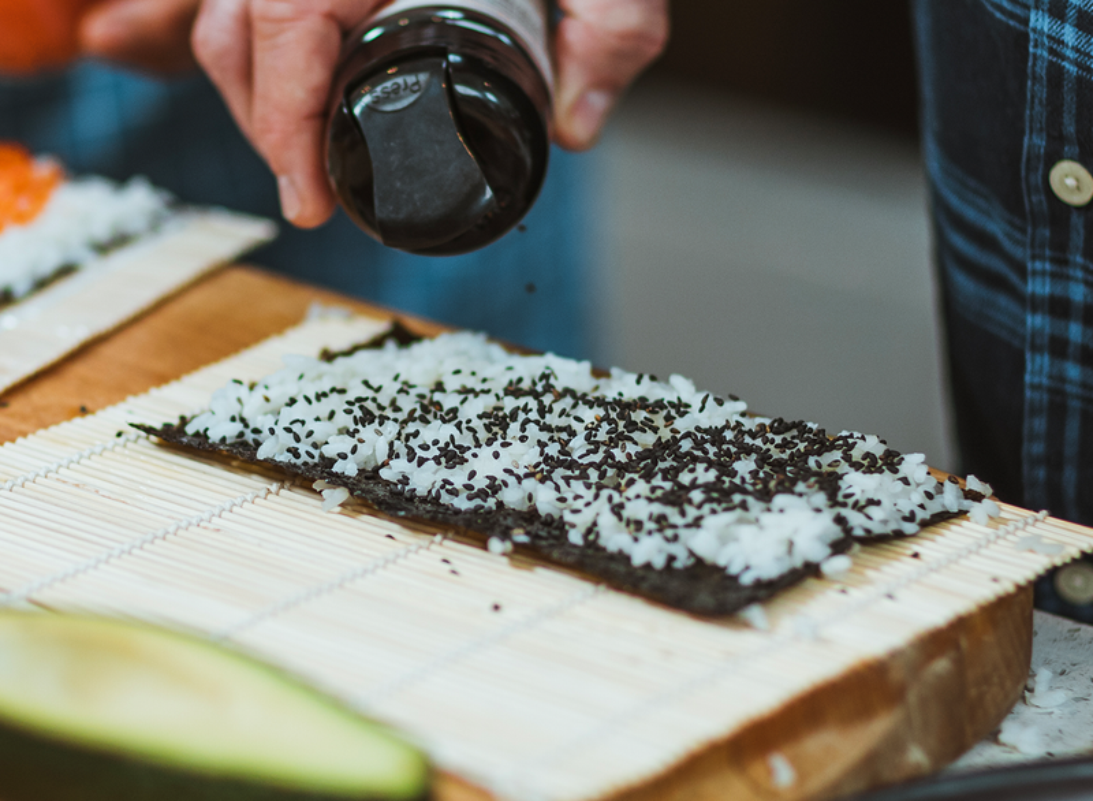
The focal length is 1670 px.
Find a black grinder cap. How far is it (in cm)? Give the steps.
Position in the image: (437, 136)
Opposite edges: (435, 15), (437, 253)
Apparent size = sqrt((437 - 435)^2 + (253 - 15)^2) = 238 px
True size: about 5.6 cm
Distance from the camera = focal length * true size / apparent size = 1670 * 5.6 / 238 = 39.3 cm
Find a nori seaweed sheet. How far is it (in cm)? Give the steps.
Position in the image: (537, 528)
Opposite edges: (134, 425), (954, 514)
Apparent size = sqrt((954 - 134)^2 + (514 - 425)^2) = 825 px
True size: about 17.5 cm
Distance from the camera = focal length * true size / apparent size = 1670 * 17.5 / 825 = 35.4 cm
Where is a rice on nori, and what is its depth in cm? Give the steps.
Position in the image: (582, 464)
Opposite edges: (145, 429), (992, 511)
Apparent size = sqrt((992 - 145)^2 + (511 - 429)^2) = 851 px
True size: about 19.5 cm
Distance from the camera = focal length * true size / apparent size = 1670 * 19.5 / 851 = 38.3 cm
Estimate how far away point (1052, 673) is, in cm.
37.1
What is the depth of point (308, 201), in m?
0.454
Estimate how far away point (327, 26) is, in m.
0.430
